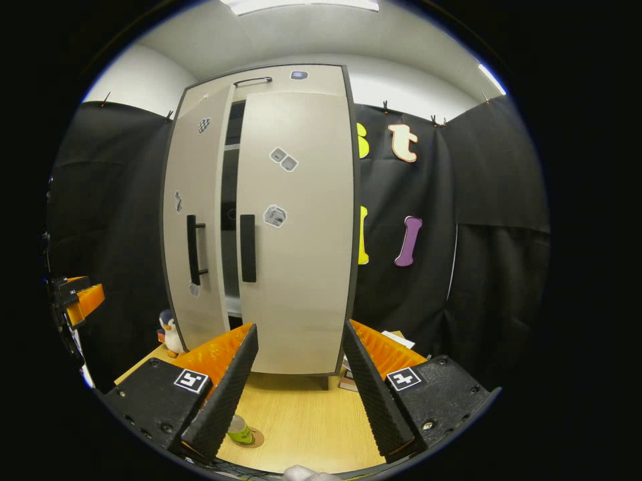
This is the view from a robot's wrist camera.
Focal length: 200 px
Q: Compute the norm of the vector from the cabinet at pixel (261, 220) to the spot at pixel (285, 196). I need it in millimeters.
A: approximately 74 millimeters
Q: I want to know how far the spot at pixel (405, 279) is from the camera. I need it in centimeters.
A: approximately 96.2 centimeters
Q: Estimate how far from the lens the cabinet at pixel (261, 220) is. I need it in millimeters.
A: approximately 392 millimeters
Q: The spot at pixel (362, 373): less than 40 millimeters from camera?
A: no
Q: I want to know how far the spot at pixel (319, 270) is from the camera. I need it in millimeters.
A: approximately 419 millimeters
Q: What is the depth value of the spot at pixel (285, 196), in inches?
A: approximately 15.5 inches
